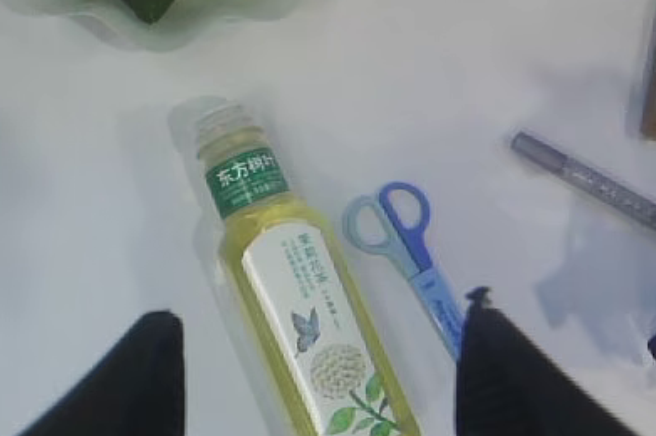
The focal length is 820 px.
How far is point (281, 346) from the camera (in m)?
0.412
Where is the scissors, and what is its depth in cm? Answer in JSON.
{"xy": [401, 245], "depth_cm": 48.8}
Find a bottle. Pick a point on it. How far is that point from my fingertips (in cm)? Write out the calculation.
Where the fingertips would meet: at (323, 369), depth: about 12.0 cm
Bottle: at (282, 262), depth: about 42.0 cm
Forward = object depth - fingertip depth = 42.0 - 12.0 = 30.0 cm
Right of the fingertips: about -1.5 cm
Down from the fingertips: about 2.5 cm
Total distance = sqrt(forward^2 + right^2 + down^2) = sqrt(30.0^2 + (-1.5)^2 + 2.5^2) = 30.1 cm
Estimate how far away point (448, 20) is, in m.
0.536
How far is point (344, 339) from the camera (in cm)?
41.4
